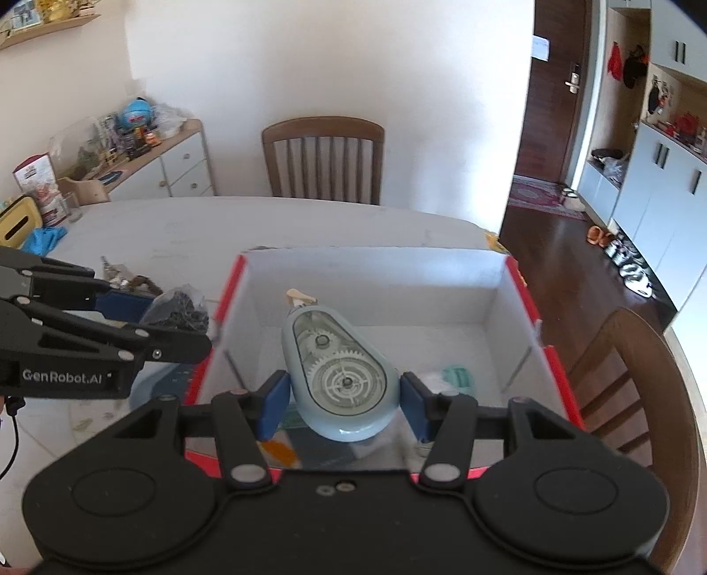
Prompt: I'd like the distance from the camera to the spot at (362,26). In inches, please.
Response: approx. 33.0 inches

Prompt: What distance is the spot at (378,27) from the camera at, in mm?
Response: approx. 833 millimeters

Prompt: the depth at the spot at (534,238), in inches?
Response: approx. 75.1 inches

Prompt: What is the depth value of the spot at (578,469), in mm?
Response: approx. 49 millimeters

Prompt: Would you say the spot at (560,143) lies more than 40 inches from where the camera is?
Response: yes

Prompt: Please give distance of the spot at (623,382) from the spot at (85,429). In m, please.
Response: approx. 0.758 meters

